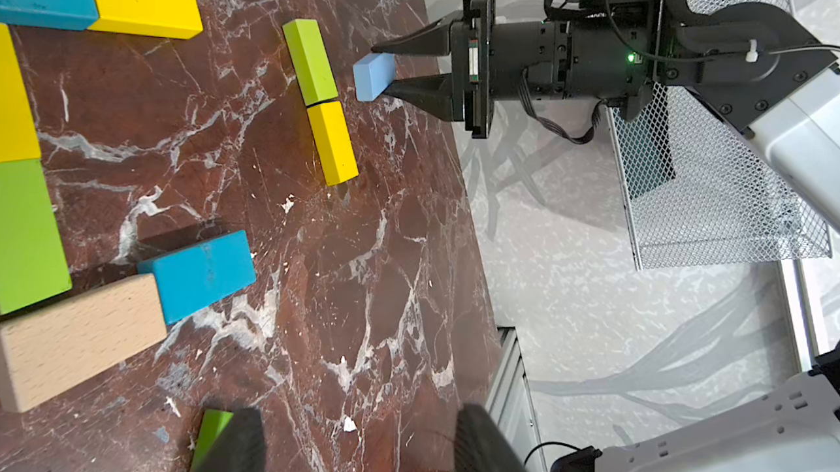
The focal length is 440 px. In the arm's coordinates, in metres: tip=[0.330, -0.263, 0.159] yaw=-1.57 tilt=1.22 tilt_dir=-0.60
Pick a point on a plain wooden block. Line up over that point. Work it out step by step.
Plain wooden block: pixel (69, 340)
Where the gripper would land: (37, 411)
Error right in the picture: about -0.002 m
Error up in the picture: about 0.023 m
Picture right, in the arm's axes = (cos(yaw), sin(yaw)) = (cos(-1.57), sin(-1.57)) = (0.001, -1.000)
Picture up, in the arm's axes = (-sin(yaw), cos(yaw)) = (1.000, 0.001)
Move = error right * picture right + error up * picture up = -0.002 * (0.001, -1.000) + 0.023 * (1.000, 0.001) = (0.023, 0.002) m
New position = tip + move = (0.330, -0.263) + (0.023, 0.002) = (0.353, -0.261) m
Distance to move = sqrt(0.023^2 + 0.002^2) = 0.023 m
Lined up before moving (within 0.02 m)? 0.023 >= 0.02, so no
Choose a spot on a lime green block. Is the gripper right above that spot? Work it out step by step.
Lime green block: pixel (213, 416)
Where the gripper would land: (37, 411)
Error right in the picture: about 0.080 m
Error up in the picture: about -0.005 m
Picture right, in the arm's axes = (cos(yaw), sin(yaw)) = (cos(-1.57), sin(-1.57)) = (0.001, -1.000)
Picture up, in the arm's axes = (-sin(yaw), cos(yaw)) = (1.000, 0.001)
Move = error right * picture right + error up * picture up = 0.080 * (0.001, -1.000) + (-0.005) * (1.000, 0.001) = (-0.005, -0.080) m
New position = tip + move = (0.330, -0.263) + (-0.005, -0.080) = (0.325, -0.343) m
Distance to move = sqrt((-0.005)^2 + (-0.080)^2) = 0.080 m
Lined up (within 0.02 m)? 0.080 >= 0.02, so no
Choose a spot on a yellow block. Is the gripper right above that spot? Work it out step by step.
Yellow block: pixel (147, 3)
Where the gripper would land: (37, 411)
Error right in the picture: about -0.006 m (as if seen from straight overhead; perspective puts the point's pixel right of the landing spot)
Error up in the picture: about 0.175 m
Picture right, in the arm's axes = (cos(yaw), sin(yaw)) = (cos(-1.57), sin(-1.57)) = (0.001, -1.000)
Picture up, in the arm's axes = (-sin(yaw), cos(yaw)) = (1.000, 0.001)
Move = error right * picture right + error up * picture up = -0.006 * (0.001, -1.000) + 0.175 * (1.000, 0.001) = (0.175, 0.006) m
New position = tip + move = (0.330, -0.263) + (0.175, 0.006) = (0.505, -0.257) m
Distance to move = sqrt(0.175^2 + 0.006^2) = 0.175 m
Lined up (within 0.02 m)? 0.175 >= 0.02, so no
